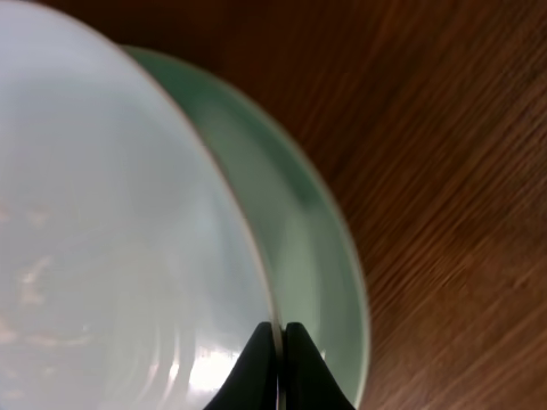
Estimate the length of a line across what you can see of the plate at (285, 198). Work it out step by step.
Real span ≈ 12.2 cm
Edges: (197, 68), (367, 365)
Span in the image = √((367 − 197)² + (365 − 68)²) = 342 px
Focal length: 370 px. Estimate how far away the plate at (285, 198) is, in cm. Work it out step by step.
Distance = focal length × real span / span in the image = 370 × 12.2 / 342 = 13.2 cm
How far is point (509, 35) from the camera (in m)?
0.103
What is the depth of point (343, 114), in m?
0.120
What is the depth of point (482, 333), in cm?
11.9
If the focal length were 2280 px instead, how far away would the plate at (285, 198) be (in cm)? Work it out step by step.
Distance = focal length × real span / span in the image = 2280 × 12.2 / 342 = 81.3 cm
